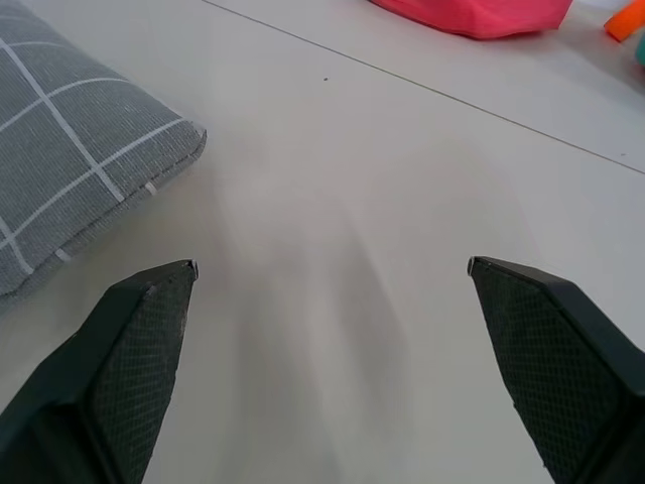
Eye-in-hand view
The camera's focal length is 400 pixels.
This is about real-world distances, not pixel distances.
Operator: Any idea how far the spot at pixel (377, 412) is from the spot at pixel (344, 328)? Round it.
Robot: About 0.03 m.
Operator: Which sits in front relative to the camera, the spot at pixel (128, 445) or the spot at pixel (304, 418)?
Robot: The nearer one is the spot at pixel (128, 445).
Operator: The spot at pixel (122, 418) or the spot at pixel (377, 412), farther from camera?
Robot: The spot at pixel (377, 412), by depth.
